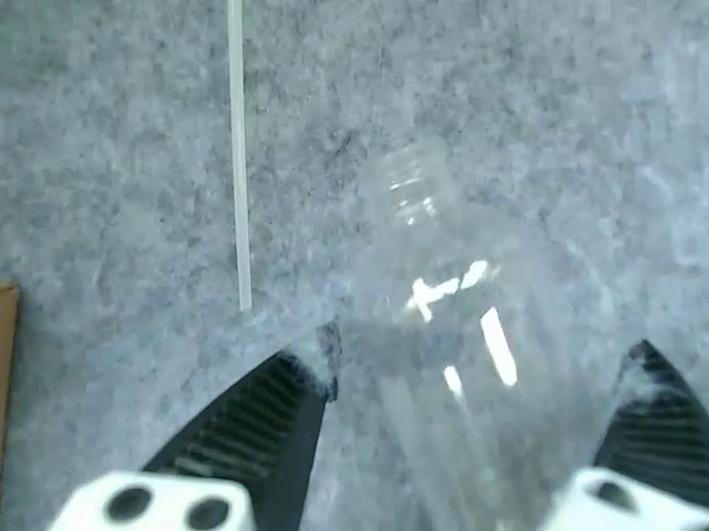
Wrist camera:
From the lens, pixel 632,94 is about 11.7 cm away.
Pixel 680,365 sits 12.7 cm from the camera.
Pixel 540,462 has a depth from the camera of 13.4 cm.
